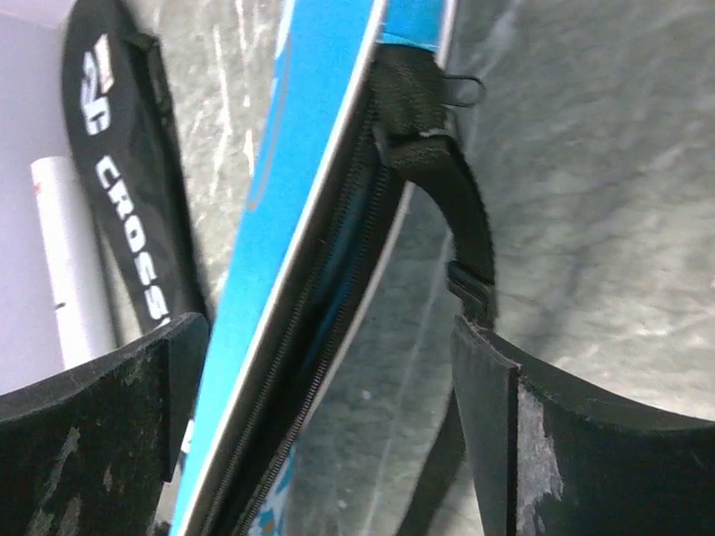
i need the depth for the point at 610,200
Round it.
approximately 22 cm
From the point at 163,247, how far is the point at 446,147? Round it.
approximately 42 cm
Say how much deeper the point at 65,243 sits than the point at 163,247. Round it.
approximately 14 cm
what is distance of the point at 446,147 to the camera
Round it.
approximately 14 cm
